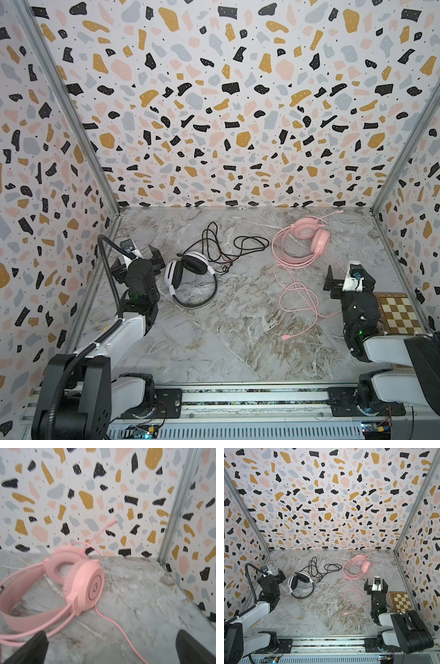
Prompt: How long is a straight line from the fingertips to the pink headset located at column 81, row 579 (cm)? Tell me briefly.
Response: Around 16.1 cm to the pink headset located at column 81, row 579.

